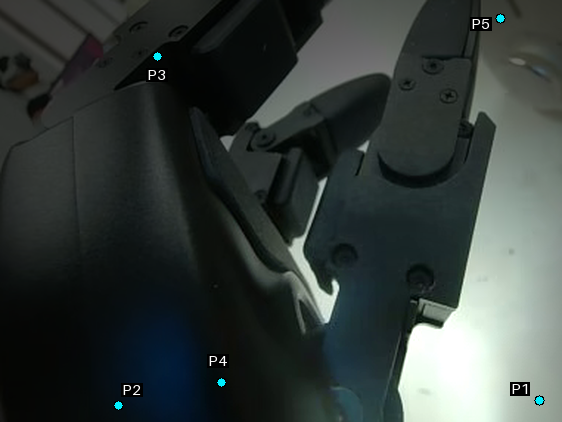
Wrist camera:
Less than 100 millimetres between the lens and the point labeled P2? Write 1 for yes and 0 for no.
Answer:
1
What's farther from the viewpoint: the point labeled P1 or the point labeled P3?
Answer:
the point labeled P1
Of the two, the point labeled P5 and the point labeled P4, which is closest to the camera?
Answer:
the point labeled P4
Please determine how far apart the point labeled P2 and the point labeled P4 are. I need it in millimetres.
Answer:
12 millimetres
